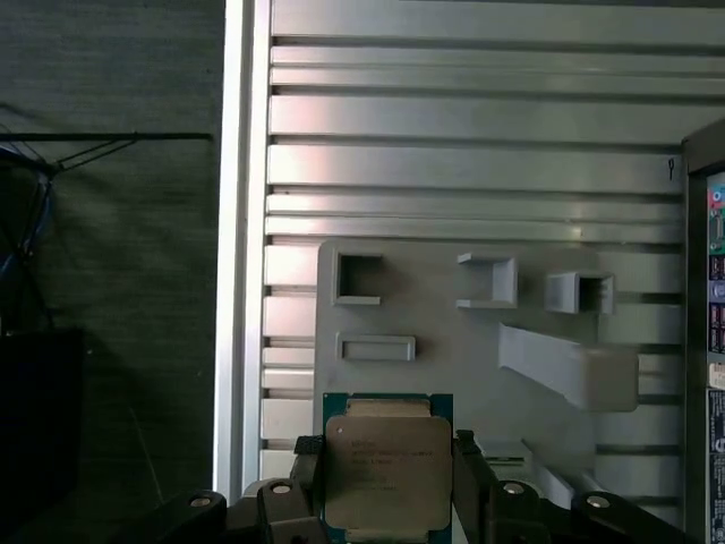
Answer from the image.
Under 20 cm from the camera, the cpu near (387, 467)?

yes

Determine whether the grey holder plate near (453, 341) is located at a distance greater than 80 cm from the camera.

no

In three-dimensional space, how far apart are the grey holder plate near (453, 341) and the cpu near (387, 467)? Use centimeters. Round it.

20 cm

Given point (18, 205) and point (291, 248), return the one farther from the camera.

point (18, 205)

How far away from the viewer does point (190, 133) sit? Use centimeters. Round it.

122 cm

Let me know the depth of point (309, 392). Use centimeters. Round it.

35 cm

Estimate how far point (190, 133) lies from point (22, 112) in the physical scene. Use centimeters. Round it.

48 cm

